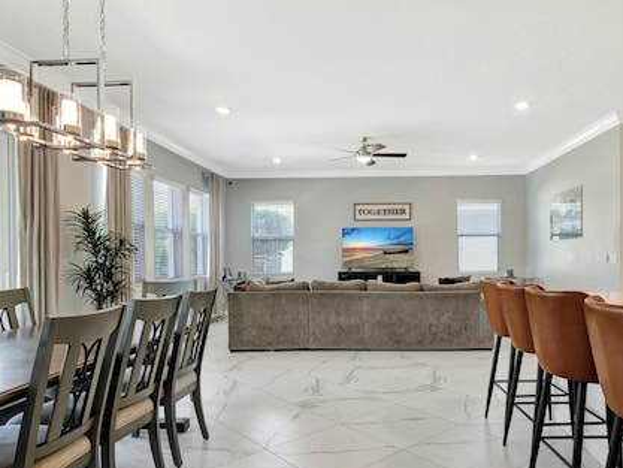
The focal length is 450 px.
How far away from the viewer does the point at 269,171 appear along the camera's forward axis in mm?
9115

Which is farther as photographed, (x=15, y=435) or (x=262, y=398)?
(x=262, y=398)

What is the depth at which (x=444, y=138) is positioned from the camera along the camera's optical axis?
636 centimetres

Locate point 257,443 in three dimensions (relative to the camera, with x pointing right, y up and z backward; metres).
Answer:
(-0.33, -1.32, -2.81)

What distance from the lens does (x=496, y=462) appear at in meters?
2.34

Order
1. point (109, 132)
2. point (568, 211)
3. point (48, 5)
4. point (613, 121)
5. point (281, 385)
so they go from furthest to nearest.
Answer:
point (568, 211)
point (613, 121)
point (281, 385)
point (48, 5)
point (109, 132)

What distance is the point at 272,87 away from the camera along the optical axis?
15.0ft

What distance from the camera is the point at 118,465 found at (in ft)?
8.63

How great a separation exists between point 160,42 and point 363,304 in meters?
3.33

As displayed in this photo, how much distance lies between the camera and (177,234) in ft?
24.1

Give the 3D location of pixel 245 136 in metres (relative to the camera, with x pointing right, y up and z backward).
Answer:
(-0.89, 1.36, -6.58)

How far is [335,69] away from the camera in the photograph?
13.2ft

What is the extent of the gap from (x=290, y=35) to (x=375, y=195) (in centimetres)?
571

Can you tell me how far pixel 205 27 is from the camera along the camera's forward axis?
3405 mm

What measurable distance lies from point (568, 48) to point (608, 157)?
253 cm

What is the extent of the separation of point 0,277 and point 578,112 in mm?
6091

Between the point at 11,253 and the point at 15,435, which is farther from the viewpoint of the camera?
the point at 11,253

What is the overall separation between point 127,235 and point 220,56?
107 inches

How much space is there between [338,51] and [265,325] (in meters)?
3.22

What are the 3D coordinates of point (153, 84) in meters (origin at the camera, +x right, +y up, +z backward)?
(-1.48, 1.42, -4.62)

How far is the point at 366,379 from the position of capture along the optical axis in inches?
162

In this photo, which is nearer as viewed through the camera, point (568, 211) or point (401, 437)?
point (401, 437)

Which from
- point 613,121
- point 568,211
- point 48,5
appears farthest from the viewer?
point 568,211
